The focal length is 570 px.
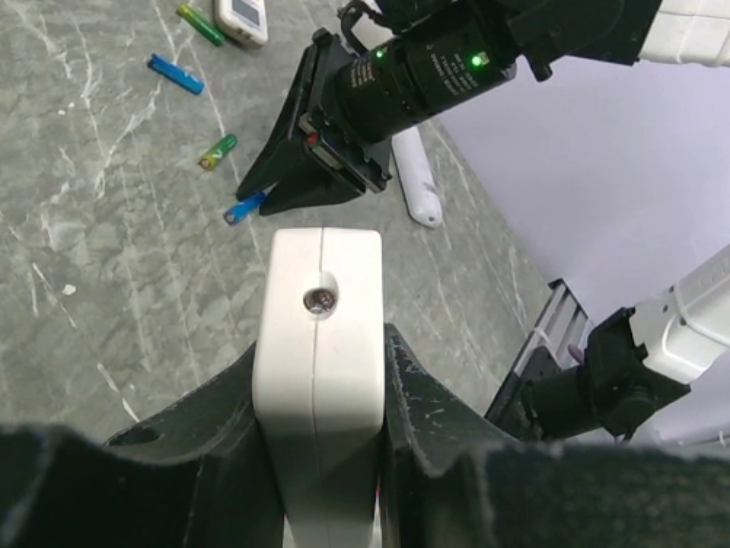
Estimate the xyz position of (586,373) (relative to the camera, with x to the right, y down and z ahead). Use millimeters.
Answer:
(208, 94, 536)

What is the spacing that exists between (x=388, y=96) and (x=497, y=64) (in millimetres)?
70

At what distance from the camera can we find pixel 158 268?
346 millimetres

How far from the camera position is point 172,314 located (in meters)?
0.340

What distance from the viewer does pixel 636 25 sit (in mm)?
294

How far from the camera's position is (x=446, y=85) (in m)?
0.339

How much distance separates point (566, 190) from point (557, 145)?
63mm

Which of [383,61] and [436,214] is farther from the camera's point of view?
[436,214]

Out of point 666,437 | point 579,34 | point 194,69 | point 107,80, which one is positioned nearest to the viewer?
point 579,34

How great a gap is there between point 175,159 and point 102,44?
0.098 meters

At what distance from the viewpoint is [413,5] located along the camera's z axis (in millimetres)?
310

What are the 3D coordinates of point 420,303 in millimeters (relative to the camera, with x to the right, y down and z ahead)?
(52, 28, 537)

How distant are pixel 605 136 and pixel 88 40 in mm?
604

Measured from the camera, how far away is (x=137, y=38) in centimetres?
42.6

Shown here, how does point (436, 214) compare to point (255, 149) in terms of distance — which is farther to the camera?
point (436, 214)

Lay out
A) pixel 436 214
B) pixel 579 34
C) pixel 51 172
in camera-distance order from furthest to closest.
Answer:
1. pixel 436 214
2. pixel 51 172
3. pixel 579 34

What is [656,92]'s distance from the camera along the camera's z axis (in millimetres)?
684

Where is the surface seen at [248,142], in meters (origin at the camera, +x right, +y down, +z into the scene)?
(-0.095, -0.108, 0.464)

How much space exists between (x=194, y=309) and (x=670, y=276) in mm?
653

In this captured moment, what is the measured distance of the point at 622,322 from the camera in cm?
50.9

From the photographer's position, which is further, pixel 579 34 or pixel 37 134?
pixel 37 134

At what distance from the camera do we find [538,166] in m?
0.780

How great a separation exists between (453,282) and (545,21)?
34.1 centimetres
